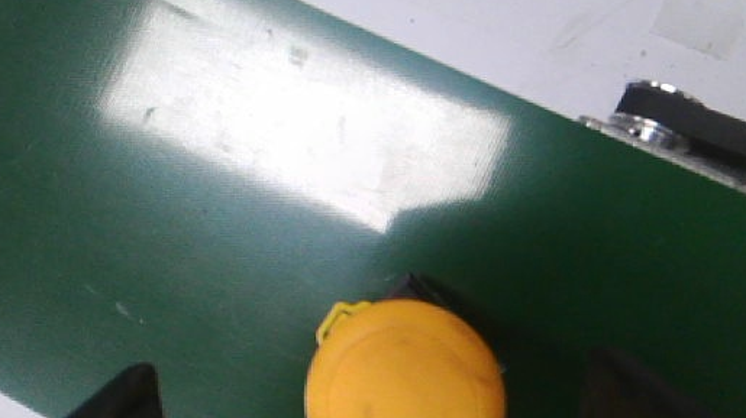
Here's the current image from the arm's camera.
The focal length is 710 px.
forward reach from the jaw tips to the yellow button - 1.4 cm
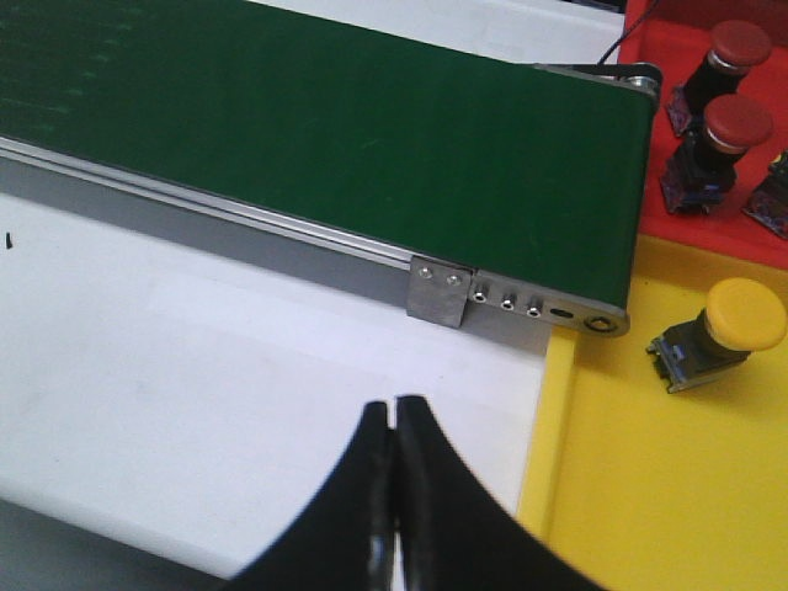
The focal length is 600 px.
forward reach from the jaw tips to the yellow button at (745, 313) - 17.2 cm
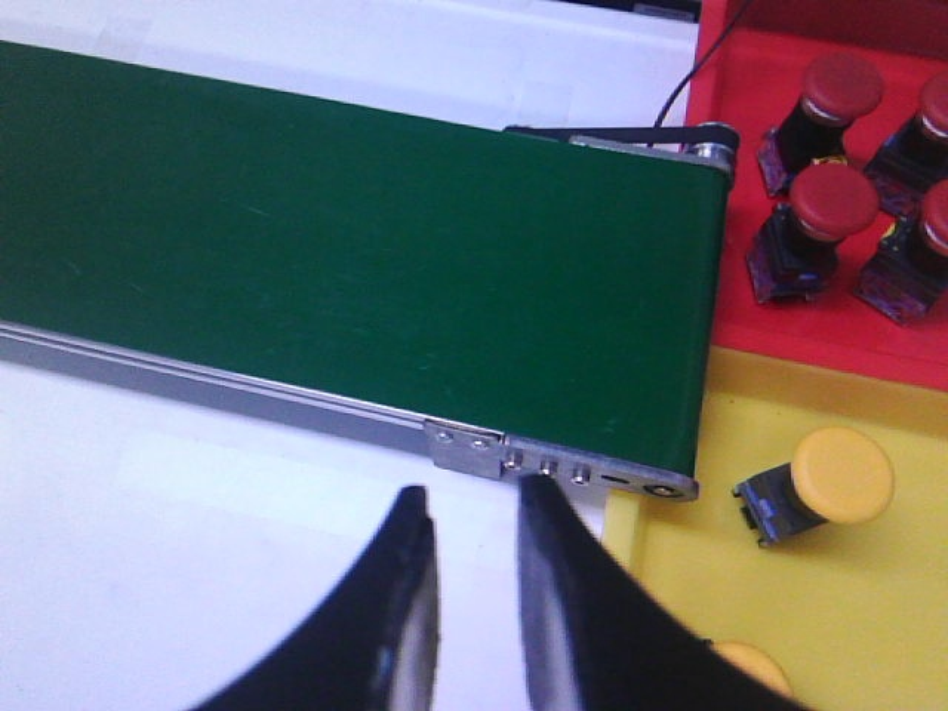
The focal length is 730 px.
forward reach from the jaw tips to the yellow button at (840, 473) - 14.6 cm
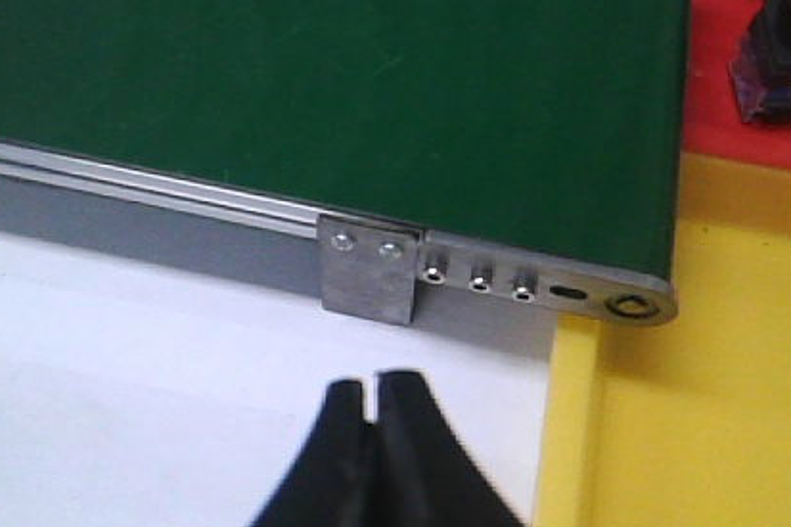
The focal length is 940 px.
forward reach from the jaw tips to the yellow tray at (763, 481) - 17.1 cm
